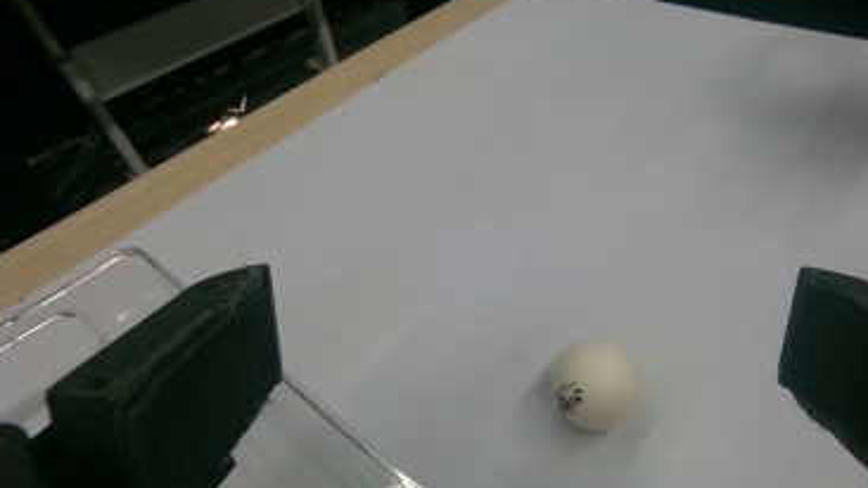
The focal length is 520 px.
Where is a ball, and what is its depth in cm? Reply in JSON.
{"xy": [594, 387], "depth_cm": 22.1}
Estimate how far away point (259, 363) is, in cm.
7.8
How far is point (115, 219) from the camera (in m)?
0.42
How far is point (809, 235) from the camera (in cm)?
31.7
